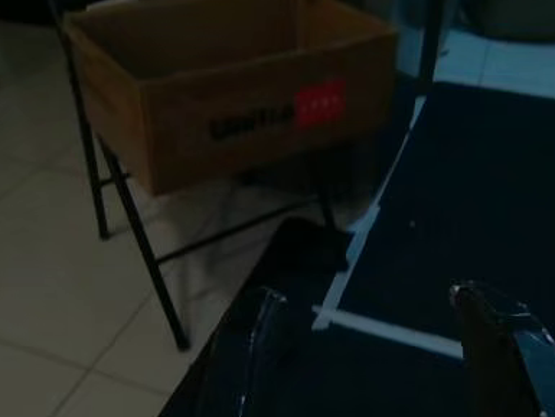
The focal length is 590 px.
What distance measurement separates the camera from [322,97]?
35.82 inches

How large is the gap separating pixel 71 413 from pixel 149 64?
0.610 meters

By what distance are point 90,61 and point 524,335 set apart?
888mm

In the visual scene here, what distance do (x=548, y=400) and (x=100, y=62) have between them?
0.852 meters

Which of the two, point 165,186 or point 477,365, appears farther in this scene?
point 165,186

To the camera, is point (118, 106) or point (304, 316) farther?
point (304, 316)

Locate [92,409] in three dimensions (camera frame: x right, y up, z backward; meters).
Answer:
(-0.315, -0.344, -1.029)

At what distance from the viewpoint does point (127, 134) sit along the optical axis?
0.854 m

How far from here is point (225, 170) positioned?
0.891 meters

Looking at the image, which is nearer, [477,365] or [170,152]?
[477,365]

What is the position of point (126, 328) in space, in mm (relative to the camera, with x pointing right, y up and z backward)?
(-294, -235, -1176)

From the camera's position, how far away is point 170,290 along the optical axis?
49.39 inches

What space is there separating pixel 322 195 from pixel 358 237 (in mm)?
188

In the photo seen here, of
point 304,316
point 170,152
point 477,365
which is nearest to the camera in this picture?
point 477,365

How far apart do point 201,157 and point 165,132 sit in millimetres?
71

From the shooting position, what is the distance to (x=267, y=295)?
0.097 m

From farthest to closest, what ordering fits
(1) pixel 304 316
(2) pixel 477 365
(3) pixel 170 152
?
(1) pixel 304 316, (3) pixel 170 152, (2) pixel 477 365

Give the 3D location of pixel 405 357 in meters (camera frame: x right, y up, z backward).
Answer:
(0.235, -0.272, -1.057)

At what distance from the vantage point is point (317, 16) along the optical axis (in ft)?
3.624

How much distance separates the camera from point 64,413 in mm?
1026

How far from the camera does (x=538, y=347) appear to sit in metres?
0.075

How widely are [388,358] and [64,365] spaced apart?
1.957 feet

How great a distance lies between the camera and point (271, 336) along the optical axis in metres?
0.090
